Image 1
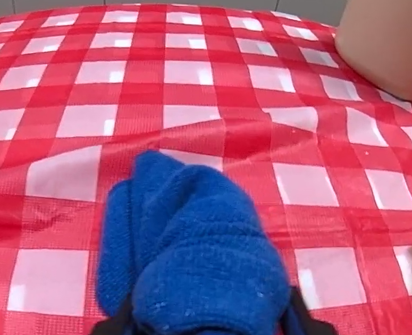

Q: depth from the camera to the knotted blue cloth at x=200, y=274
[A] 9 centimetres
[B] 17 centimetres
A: A
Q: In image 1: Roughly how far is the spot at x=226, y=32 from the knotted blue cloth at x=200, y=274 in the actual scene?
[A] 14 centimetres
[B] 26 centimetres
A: B
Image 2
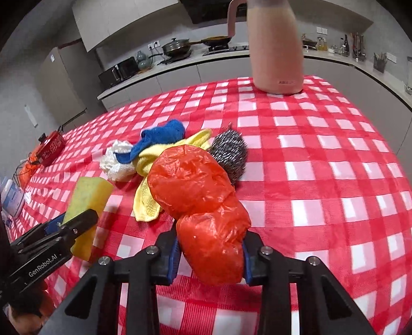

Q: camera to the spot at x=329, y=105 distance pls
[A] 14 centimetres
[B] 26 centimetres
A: B
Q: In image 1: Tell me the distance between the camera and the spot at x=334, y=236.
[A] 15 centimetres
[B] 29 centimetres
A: A
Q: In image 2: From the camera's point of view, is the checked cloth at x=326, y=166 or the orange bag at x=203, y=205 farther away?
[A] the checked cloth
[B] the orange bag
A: A
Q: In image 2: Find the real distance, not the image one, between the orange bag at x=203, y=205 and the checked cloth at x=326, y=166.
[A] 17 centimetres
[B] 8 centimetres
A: A
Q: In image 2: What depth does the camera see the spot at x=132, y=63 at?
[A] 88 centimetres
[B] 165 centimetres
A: B
